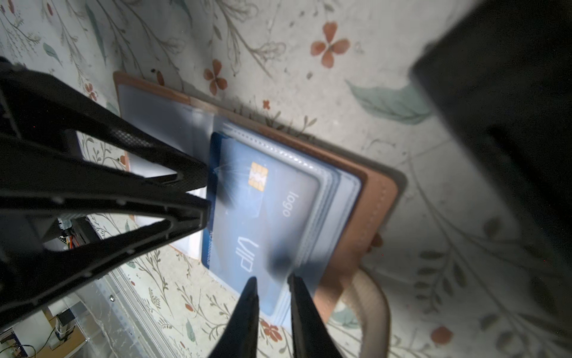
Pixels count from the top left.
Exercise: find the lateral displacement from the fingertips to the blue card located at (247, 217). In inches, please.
left by 0.6 in
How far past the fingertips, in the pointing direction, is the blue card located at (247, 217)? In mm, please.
16 mm
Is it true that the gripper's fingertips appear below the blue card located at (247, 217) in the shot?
yes
